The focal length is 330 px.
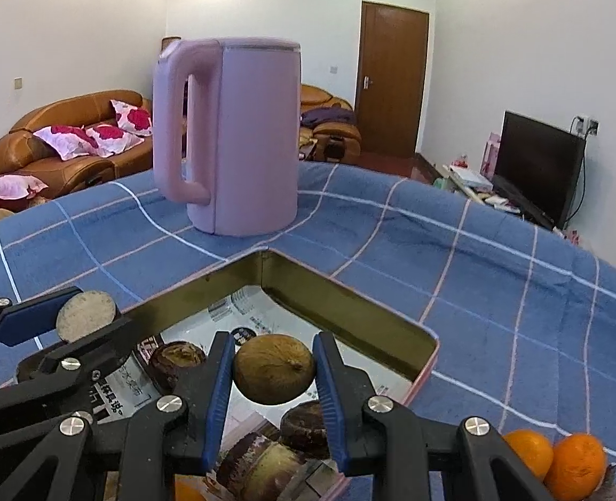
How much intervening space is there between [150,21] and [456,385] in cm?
464.1

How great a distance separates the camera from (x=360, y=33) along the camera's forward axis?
3451 mm

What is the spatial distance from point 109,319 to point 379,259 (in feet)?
0.864

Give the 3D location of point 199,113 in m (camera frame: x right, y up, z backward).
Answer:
(-0.102, 0.135, -0.288)

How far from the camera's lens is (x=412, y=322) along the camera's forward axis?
0.186m

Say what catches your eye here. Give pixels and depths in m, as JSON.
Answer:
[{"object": "blue checked cloth", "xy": [507, 289], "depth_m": 0.286}, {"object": "tall pink kettle", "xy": [235, 134], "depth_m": 0.304}, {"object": "tray", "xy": [353, 311], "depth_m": 0.216}, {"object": "brown round fruit", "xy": [275, 372], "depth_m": 0.102}]

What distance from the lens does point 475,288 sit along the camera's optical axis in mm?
295

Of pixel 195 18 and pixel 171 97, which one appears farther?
pixel 195 18

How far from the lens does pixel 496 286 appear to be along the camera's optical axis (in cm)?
29.2

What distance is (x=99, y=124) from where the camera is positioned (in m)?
2.291

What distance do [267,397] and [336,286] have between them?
12.3 cm

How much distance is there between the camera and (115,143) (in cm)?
203.2

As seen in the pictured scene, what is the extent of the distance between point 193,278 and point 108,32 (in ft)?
12.464

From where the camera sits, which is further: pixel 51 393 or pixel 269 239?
pixel 269 239

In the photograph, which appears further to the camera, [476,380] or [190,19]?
[190,19]

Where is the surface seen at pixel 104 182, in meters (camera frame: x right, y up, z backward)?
(-1.271, 0.441, -1.752)

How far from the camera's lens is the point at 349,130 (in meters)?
3.150

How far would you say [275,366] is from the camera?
10.3cm
